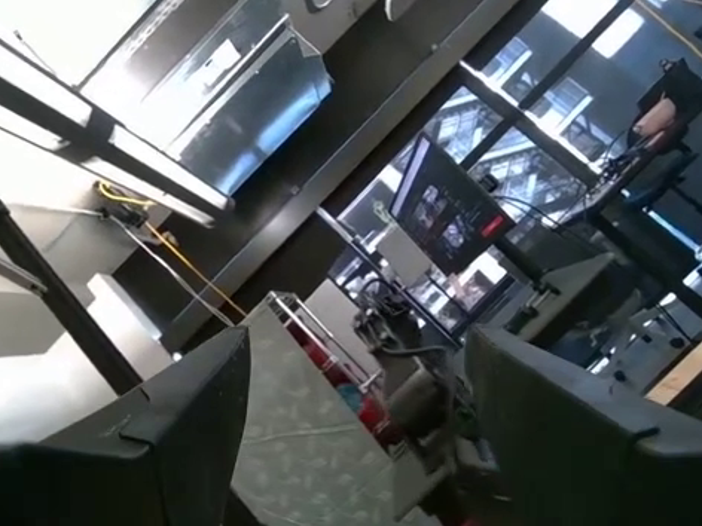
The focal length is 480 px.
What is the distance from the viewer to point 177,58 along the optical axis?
2.229m

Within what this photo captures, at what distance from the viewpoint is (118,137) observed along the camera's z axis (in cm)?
166.5

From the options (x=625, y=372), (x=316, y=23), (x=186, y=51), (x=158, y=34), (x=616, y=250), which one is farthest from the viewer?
(x=316, y=23)

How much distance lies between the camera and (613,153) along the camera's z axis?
3564 mm

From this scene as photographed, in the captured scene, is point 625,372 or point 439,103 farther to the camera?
point 439,103

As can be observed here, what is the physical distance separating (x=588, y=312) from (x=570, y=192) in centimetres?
271.2

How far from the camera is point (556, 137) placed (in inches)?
141.54

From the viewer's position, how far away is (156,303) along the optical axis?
352.7 cm

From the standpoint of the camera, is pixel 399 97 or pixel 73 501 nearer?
pixel 73 501

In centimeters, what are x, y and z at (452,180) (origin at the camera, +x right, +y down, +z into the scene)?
(25.1, -20.6, 122.2)

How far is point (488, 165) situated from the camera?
3614mm

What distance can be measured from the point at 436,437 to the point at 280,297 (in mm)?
2083

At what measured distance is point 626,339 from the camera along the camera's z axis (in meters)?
3.247

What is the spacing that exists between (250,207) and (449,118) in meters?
1.619

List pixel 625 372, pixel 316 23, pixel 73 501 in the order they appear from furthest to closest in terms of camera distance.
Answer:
pixel 316 23 → pixel 625 372 → pixel 73 501

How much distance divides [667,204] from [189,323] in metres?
3.286

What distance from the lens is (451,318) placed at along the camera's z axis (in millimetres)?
3501

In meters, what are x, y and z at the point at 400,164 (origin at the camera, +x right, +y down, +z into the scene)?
(0.357, -0.725, 3.564)

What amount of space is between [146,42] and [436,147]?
5.057 feet

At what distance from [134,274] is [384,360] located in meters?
3.412

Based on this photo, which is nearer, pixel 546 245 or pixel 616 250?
pixel 616 250

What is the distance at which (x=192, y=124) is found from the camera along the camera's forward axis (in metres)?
2.599

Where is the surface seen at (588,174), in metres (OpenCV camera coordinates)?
(1.688, -0.634, 3.553)
